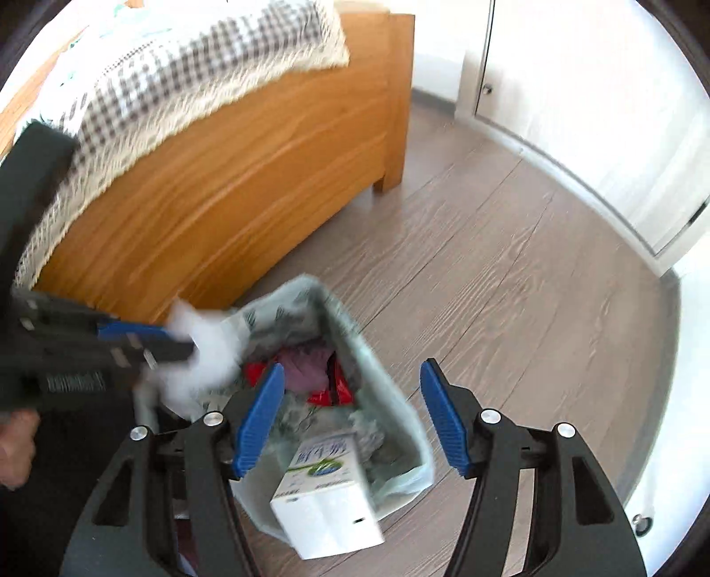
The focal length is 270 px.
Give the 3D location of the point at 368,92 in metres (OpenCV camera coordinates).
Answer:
(0.024, -0.313, 0.339)

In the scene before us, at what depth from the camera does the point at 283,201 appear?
1.265ft

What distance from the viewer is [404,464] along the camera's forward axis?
256 mm

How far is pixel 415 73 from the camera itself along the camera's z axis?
2.392ft

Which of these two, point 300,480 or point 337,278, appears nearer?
point 300,480

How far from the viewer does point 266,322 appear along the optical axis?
30.1 cm

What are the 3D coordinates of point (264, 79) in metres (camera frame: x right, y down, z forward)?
(-0.093, -0.225, 0.210)

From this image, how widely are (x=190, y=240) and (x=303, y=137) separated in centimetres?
20.1

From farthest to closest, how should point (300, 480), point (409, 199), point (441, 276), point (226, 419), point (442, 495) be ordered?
point (409, 199)
point (441, 276)
point (442, 495)
point (300, 480)
point (226, 419)

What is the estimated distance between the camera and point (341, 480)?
17.3cm

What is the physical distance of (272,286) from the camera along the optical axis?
528 mm

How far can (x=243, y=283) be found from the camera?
0.442 metres

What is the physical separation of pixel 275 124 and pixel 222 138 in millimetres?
71

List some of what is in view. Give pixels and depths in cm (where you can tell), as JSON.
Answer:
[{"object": "bin", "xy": [402, 426], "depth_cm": 23.7}, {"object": "checked cover", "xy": [187, 58]}, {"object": "bed", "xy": [231, 187], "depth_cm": 29.4}]

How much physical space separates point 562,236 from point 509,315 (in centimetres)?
30.3

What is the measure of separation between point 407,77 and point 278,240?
0.375 metres

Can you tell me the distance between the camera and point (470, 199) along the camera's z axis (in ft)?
1.945

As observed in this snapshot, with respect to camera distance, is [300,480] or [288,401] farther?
[288,401]
